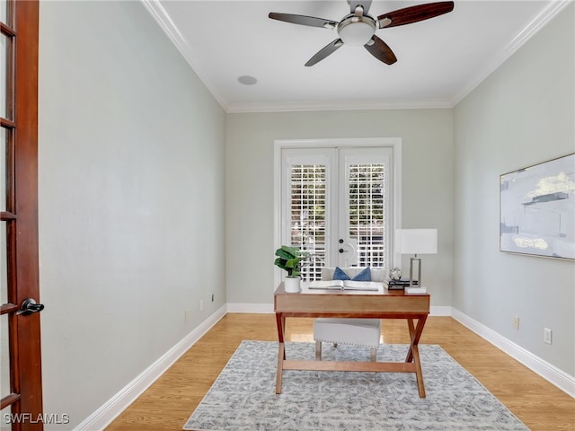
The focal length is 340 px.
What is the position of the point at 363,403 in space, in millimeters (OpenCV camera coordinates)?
(514, 1276, 2326)

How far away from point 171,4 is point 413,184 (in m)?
3.61

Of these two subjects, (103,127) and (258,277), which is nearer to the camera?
(103,127)

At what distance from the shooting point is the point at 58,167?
1718 mm

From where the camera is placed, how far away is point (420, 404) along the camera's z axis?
2.31 metres

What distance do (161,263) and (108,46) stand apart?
163cm

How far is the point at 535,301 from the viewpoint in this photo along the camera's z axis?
294cm

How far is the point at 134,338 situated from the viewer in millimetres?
2439

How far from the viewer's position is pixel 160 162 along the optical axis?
2873mm

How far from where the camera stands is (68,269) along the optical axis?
178 centimetres

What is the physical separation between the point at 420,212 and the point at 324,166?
1.49m

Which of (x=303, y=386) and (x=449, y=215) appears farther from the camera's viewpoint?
(x=449, y=215)

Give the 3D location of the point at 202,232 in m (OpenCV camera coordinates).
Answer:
(-0.98, 0.19, 3.95)

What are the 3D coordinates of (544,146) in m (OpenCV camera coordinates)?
(2.12, -0.57, 2.82)

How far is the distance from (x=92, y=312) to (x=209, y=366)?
4.38 feet

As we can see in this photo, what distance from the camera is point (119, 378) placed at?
2258mm

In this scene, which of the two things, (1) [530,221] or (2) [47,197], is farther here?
(1) [530,221]

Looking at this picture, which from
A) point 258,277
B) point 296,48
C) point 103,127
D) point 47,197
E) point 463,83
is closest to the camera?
point 47,197

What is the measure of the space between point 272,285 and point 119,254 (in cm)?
294

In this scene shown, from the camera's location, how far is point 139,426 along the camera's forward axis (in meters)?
2.09

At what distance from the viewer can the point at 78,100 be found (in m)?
1.87

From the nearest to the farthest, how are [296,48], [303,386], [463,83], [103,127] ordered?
[103,127], [303,386], [296,48], [463,83]

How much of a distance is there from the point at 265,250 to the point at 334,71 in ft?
8.34
